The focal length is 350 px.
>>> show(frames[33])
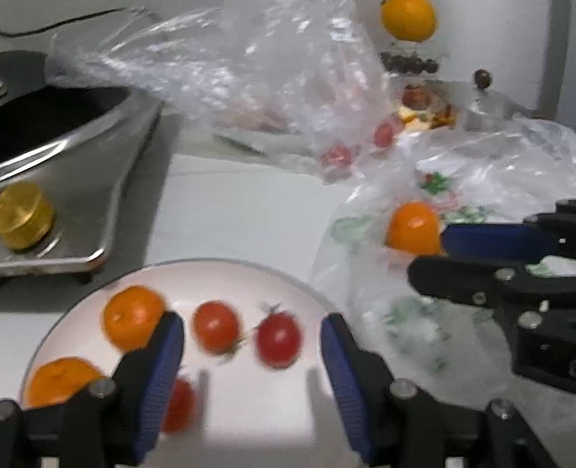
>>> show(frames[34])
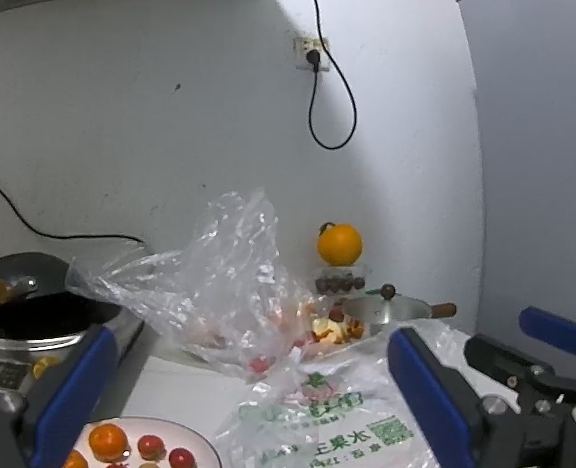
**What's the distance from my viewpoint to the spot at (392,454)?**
about 30.3 centimeters

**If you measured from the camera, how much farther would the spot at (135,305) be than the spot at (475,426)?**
about 44.0 centimeters

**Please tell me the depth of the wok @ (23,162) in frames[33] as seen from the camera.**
about 21.5 centimeters

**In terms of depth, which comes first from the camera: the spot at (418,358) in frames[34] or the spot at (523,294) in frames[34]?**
the spot at (418,358) in frames[34]

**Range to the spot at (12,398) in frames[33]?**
about 15.1 centimeters

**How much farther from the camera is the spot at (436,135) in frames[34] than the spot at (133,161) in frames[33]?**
69.3 centimeters

